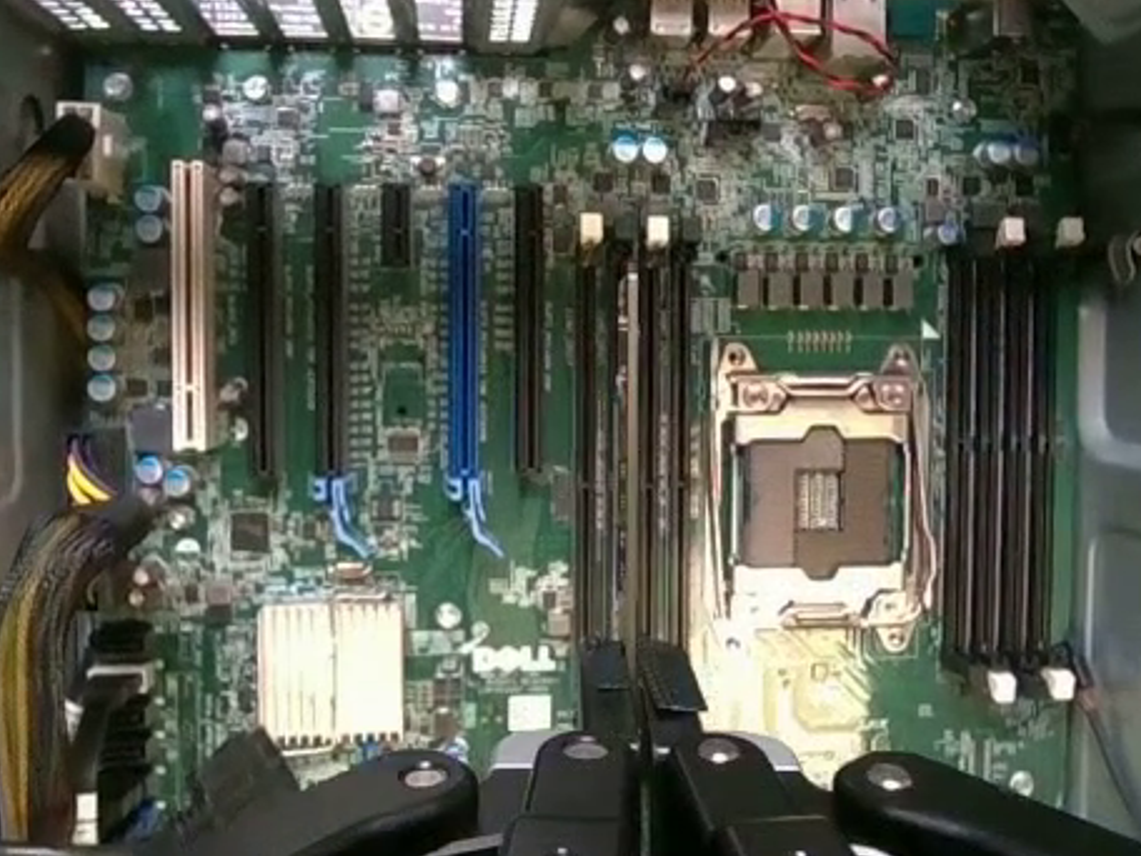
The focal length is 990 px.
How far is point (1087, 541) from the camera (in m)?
0.330
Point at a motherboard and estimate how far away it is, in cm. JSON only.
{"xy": [494, 369], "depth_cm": 31.6}
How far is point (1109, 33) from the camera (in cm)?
27.7
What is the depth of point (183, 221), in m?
0.290
